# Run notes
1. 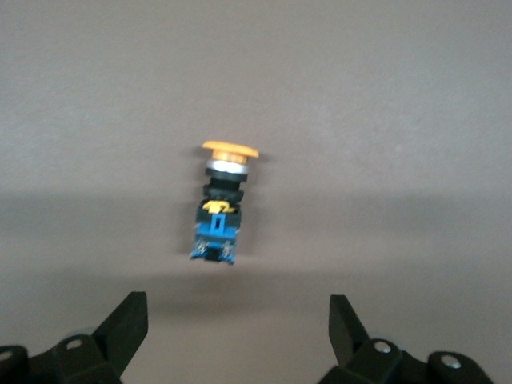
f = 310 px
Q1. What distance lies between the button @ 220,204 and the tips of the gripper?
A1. It's 0.066 m.

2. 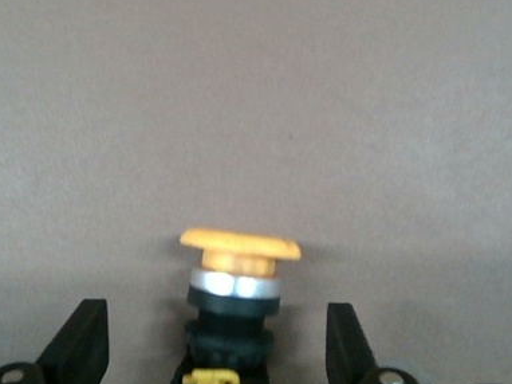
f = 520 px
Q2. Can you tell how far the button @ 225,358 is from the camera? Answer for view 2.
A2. Estimated at 0.151 m.

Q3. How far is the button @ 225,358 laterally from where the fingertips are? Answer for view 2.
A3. Looks like 0.003 m right.

